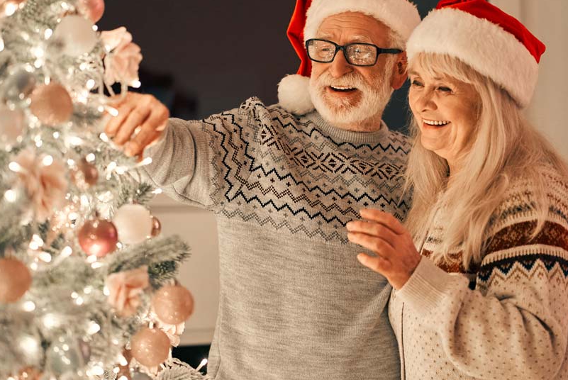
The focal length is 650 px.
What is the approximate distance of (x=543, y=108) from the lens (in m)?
2.36

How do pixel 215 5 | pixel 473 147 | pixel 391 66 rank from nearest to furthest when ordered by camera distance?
pixel 473 147, pixel 391 66, pixel 215 5

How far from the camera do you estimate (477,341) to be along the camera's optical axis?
3.87ft

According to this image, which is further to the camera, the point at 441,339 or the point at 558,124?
the point at 558,124

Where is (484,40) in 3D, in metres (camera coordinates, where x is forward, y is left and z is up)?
(1.40, -0.44, 0.33)

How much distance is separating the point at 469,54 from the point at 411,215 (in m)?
0.43

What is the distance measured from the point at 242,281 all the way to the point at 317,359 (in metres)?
0.27

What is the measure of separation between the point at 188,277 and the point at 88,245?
57.7 inches

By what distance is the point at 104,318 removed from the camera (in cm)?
93

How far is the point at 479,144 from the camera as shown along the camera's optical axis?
4.57ft

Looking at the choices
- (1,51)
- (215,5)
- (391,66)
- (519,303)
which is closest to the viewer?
(1,51)

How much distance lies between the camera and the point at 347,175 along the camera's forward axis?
1.67 metres

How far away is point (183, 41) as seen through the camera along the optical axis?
2336mm

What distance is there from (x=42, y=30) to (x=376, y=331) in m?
1.08

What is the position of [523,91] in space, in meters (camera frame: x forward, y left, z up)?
(1.43, -0.54, 0.22)

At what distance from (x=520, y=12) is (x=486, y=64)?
1.13 m

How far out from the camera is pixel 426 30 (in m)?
1.47

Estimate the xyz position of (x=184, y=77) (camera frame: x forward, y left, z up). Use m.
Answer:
(2.34, 0.36, 0.41)

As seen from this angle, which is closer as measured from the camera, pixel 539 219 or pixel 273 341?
pixel 539 219

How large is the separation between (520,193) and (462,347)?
0.33m

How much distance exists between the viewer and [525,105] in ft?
4.77

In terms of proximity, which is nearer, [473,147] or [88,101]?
[88,101]

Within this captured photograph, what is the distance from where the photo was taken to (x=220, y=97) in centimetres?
236
